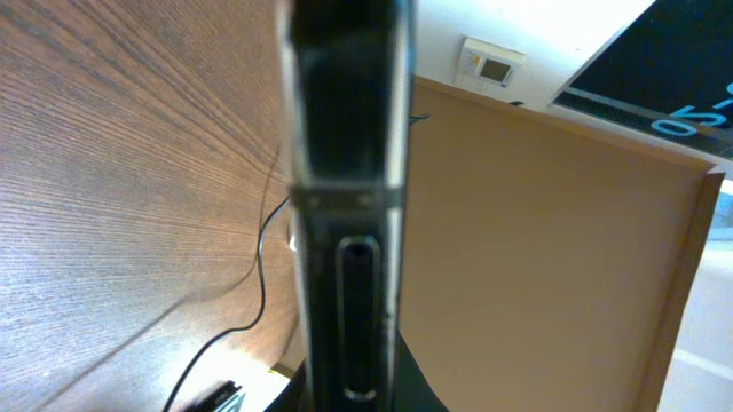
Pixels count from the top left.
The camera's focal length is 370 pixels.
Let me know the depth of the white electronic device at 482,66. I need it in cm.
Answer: roughly 81.0 cm
